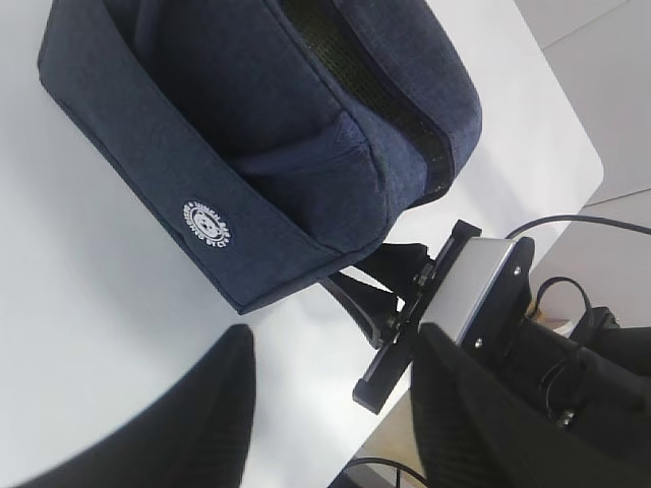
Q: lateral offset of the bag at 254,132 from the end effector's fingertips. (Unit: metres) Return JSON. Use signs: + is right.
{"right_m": -0.039}
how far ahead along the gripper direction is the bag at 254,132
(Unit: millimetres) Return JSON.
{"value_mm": 150}
